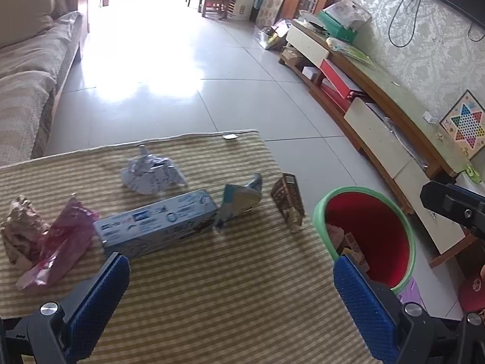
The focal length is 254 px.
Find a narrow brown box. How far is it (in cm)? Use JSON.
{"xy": [288, 199], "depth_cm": 34.5}
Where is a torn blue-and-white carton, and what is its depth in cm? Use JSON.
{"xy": [238, 199], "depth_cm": 33.0}
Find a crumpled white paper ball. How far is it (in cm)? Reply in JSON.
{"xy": [151, 176], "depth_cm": 32.5}
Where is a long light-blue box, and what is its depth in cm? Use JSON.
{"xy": [155, 221], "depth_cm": 28.0}
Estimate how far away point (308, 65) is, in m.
1.659
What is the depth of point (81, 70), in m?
1.315
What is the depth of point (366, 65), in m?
1.271
